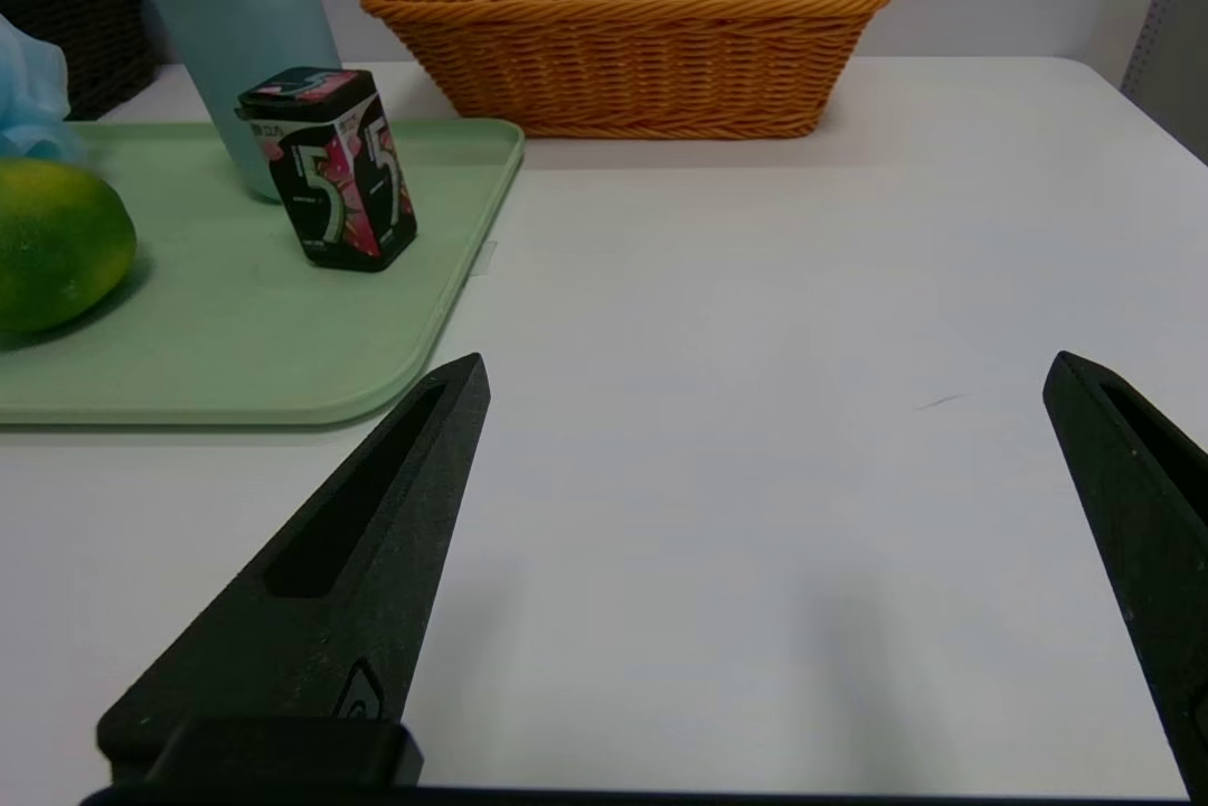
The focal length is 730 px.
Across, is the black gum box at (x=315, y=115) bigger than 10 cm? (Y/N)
N
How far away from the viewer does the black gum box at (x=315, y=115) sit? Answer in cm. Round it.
29
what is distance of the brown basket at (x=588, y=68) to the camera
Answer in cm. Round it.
41
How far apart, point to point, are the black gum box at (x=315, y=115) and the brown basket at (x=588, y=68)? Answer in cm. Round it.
17
